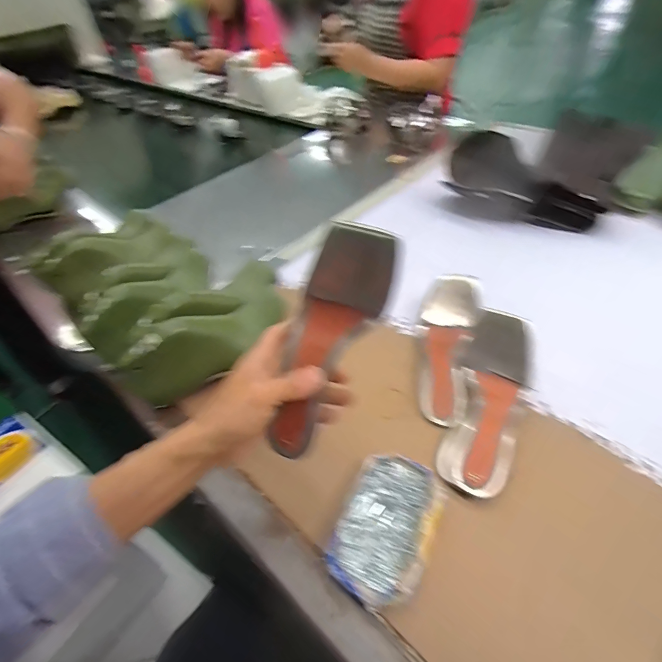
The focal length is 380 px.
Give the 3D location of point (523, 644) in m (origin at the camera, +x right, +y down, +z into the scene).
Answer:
(0.151, 0.247, 0.301)

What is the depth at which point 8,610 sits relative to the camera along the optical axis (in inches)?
9.63

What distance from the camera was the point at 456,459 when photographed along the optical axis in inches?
15.70

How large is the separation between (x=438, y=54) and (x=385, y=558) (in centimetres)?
149.0

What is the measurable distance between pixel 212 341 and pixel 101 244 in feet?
0.978

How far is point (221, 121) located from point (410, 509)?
133.4cm

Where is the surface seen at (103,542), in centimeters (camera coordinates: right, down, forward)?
(-16.2, 15.2, 27.0)

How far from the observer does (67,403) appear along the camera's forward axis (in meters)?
1.371

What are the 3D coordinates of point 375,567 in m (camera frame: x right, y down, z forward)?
(0.040, 0.210, 0.338)

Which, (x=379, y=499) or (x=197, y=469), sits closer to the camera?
(x=197, y=469)

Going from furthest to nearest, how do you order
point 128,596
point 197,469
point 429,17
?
point 429,17 → point 128,596 → point 197,469

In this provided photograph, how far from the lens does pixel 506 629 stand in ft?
1.020

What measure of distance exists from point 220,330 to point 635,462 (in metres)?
0.487

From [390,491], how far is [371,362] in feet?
0.552

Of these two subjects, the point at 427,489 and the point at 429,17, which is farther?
the point at 429,17

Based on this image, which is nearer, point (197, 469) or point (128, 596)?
point (197, 469)

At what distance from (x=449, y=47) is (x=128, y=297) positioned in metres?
1.355

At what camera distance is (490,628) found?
31.4cm

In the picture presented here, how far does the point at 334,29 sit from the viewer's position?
1256 millimetres

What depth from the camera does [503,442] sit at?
39.9 cm

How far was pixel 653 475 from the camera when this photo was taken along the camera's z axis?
390 mm

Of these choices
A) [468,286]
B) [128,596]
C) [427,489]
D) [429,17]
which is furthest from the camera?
[429,17]

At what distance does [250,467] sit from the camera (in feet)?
1.347
